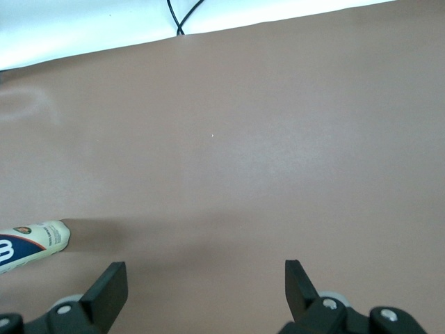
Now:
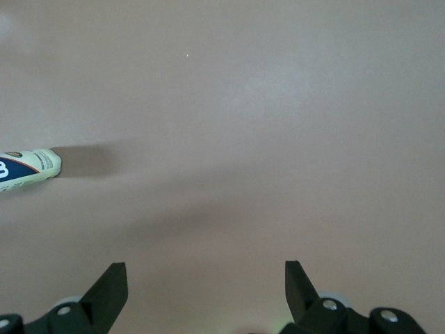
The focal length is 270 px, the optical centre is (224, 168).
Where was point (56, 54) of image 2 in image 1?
[83, 127]
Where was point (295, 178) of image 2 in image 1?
[320, 268]
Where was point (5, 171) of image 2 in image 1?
[10, 252]
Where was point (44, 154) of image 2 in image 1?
[53, 228]
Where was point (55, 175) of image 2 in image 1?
[62, 249]
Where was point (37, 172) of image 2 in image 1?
[43, 249]
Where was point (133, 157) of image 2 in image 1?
[147, 235]
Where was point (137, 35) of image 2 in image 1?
[164, 113]
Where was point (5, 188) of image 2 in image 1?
[5, 271]
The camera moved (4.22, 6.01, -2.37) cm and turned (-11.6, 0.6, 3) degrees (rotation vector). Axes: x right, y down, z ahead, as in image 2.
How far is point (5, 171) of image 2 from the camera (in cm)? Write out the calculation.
Match in image 1: (10, 252)
Lens distortion: small
Without the rotation = (10, 252) rotated by (11.6, -0.6, -3) degrees = (18, 206)
Parallax in y = 206 - 171 = 35 px
Pixels from centre = 206 - 168 = 38 px
Depth = (focal length × move down - pixels from centre × move ahead) / parallax = (270 × 6.01 - 38 × (-2.37)) / 35 = (1622.7 - (-90.06)) / 35 = 1712.76 / 35 = 48.9 cm
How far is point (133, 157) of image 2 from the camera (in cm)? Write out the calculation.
Match in image 1: (147, 235)
Lens distortion: small
Without the rotation = (147, 235) rotated by (11.6, -0.6, -3) degrees = (148, 183)
Parallax in y = 183 - 157 = 26 px
Pixels from centre = 183 - 168 = 15 px
Depth = (focal length × move down - pixels from centre × move ahead) / parallax = (270 × 6.01 - 15 × (-2.37)) / 26 = (1622.7 - (-35.55)) / 26 = 1658.25 / 26 = 63.8 cm
